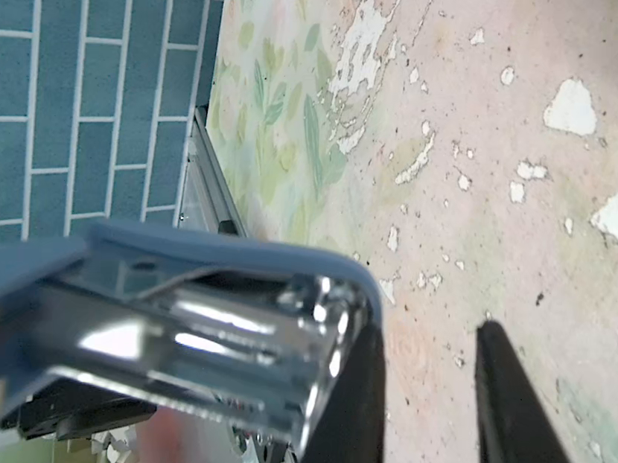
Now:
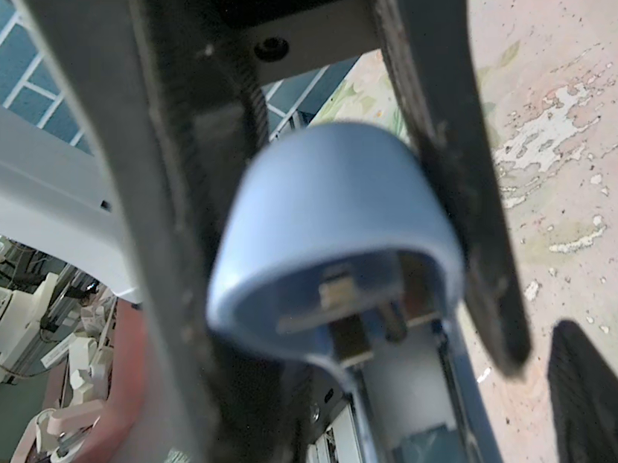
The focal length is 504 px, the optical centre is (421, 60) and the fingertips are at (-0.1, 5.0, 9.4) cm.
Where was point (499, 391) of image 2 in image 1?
[395, 367]
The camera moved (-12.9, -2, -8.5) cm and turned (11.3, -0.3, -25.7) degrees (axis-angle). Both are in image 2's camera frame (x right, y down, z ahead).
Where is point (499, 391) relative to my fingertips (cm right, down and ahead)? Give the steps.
In image 1: (395, 367)
Lens distortion: small
Corrected for the turn = (395, 367) rotated by (-11.3, 0.3, 25.7) degrees = (219, 469)
Parallax in x = 219 - 499 = -280 px
Pixels from centre = 219 - 421 = -202 px
Depth = (focal length × move right - pixels from centre × move ahead) / parallax = (504 × (-12.9) - (-202) × (-8.5)) / (-280) = (-6501.6 - 1717) / (-280) = -8218.6 / (-280) = 29.4 cm
Right of the camera ≈ 4.5 cm
Down from the camera ≈ 18.0 cm
From the fingertips = (right, down, depth) - fingertips = (4.5, 18.0, 29.4) - (-0.1, 5.0, 9.4) = (4.6, 13.0, 20.0) cm
Would closing now pinch that exact spot? no
